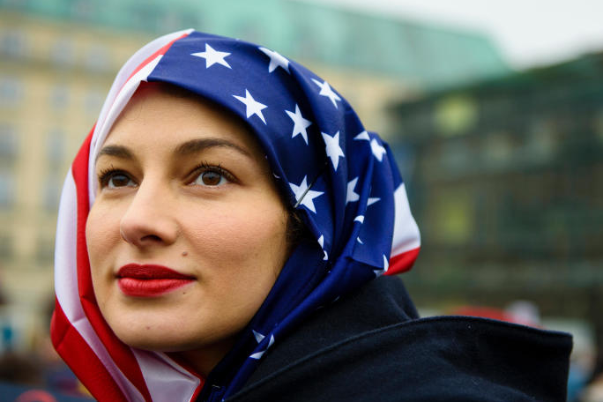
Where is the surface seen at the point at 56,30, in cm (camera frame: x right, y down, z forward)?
(-1022, -713, 3494)

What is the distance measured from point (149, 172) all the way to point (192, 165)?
0.26 ft

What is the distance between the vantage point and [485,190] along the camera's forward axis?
39.3m

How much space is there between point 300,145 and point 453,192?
3984 cm

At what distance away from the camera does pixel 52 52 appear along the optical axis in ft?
118

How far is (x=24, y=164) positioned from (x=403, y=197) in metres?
40.8

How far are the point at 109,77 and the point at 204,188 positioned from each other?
3456 centimetres

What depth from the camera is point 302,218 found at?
1521 mm

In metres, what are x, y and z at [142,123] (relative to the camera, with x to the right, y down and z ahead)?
(-0.29, -0.14, 1.53)

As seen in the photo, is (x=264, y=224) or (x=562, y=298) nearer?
(x=264, y=224)

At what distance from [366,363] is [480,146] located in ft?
127

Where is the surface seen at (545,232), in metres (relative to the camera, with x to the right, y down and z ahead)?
(10.71, 1.37, 36.27)

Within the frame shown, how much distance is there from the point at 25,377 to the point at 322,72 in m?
32.7

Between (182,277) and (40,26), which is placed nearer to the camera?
(182,277)

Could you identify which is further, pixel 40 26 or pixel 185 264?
pixel 40 26

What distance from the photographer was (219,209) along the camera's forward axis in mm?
1441

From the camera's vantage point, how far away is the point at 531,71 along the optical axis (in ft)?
121

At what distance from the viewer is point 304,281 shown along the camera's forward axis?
4.92 ft

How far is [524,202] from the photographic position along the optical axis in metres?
37.3

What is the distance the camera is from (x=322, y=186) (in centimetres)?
159

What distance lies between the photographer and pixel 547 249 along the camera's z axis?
117ft
